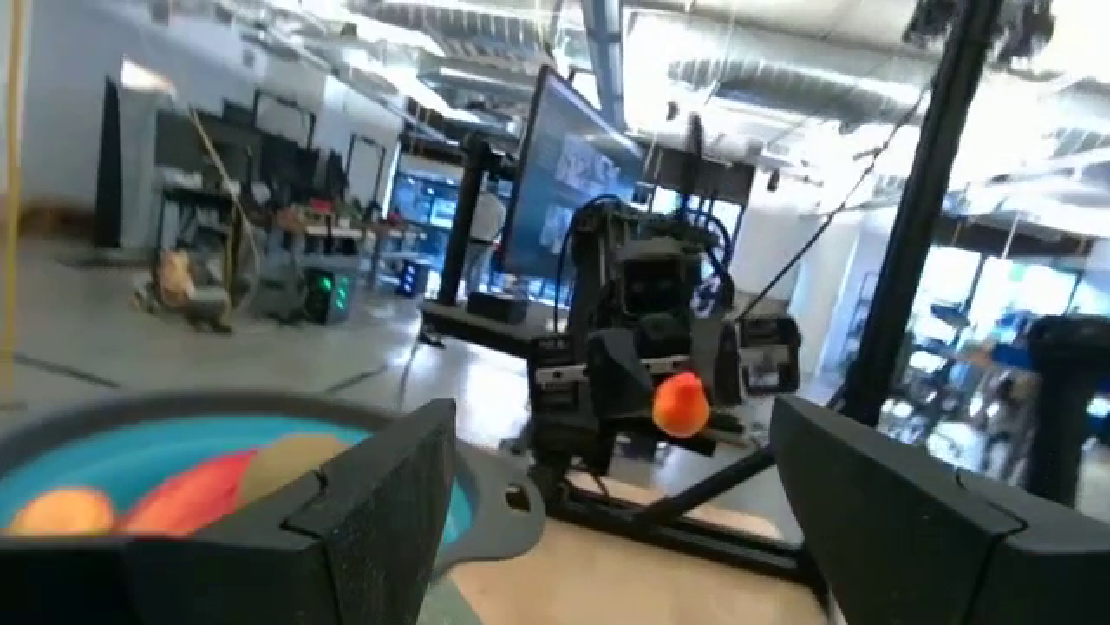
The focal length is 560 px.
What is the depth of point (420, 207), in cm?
605.9
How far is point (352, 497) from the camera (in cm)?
6.7
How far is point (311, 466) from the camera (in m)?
0.218
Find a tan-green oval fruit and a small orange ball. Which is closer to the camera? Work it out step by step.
Tan-green oval fruit: pixel (299, 452), depth ~ 22.6 cm
Small orange ball: pixel (680, 407), depth ~ 29.7 cm
Depths: 22.6 < 29.7
Closer: tan-green oval fruit
